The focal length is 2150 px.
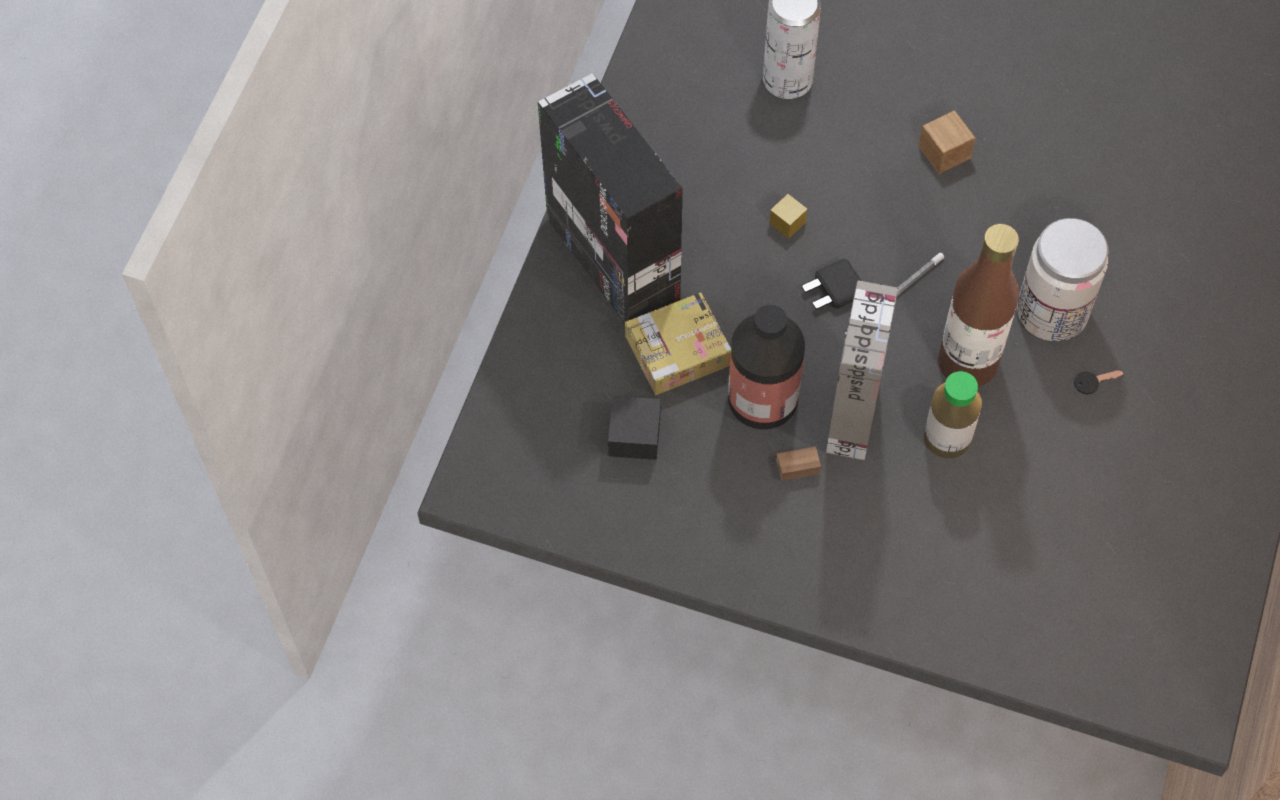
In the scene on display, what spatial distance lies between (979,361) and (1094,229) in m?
0.166

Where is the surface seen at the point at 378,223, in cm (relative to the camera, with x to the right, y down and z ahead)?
(-28.8, -19.4, 236.4)

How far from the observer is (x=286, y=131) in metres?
2.003

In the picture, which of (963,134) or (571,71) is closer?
(963,134)

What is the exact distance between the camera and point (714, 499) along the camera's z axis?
2.060 metres

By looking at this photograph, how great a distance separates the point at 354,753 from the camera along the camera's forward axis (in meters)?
2.591

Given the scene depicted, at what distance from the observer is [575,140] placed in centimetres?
200.2

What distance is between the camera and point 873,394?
195.6 cm

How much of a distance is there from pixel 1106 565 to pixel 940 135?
48.1 cm

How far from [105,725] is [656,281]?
3.226 feet

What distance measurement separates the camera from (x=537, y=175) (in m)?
2.971

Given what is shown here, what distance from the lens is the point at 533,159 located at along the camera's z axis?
2.971 metres

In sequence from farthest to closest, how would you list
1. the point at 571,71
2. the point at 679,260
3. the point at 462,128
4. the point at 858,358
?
the point at 571,71 > the point at 462,128 > the point at 679,260 > the point at 858,358

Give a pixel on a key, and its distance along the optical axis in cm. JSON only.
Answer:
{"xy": [1092, 381], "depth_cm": 211.3}

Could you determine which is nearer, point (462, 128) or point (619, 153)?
point (619, 153)

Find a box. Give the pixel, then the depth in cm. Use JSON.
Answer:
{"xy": [861, 369], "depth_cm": 192.0}

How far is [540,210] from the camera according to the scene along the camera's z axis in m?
2.945

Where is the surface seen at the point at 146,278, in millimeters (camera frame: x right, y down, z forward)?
(-410, -101, 1785)

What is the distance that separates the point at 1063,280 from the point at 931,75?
1.163ft
